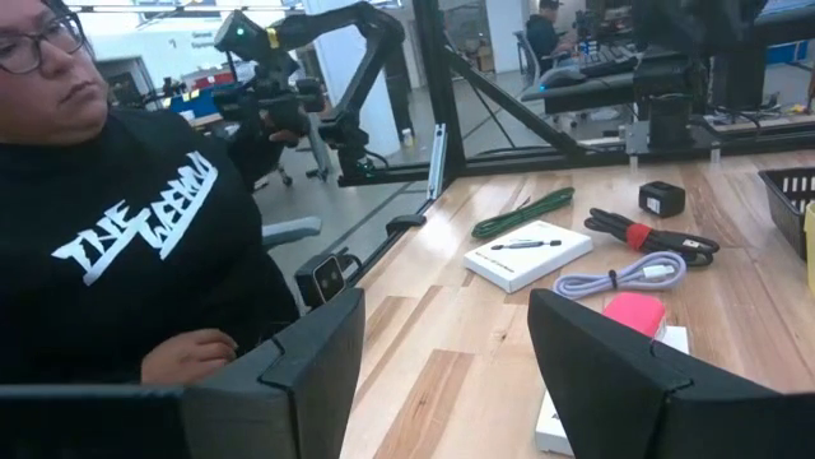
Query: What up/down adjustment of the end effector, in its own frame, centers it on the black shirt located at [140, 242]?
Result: Down: 0.105 metres
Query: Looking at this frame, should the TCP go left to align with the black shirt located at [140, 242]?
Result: Yes
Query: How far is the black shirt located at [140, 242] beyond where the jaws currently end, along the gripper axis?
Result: 0.298 metres
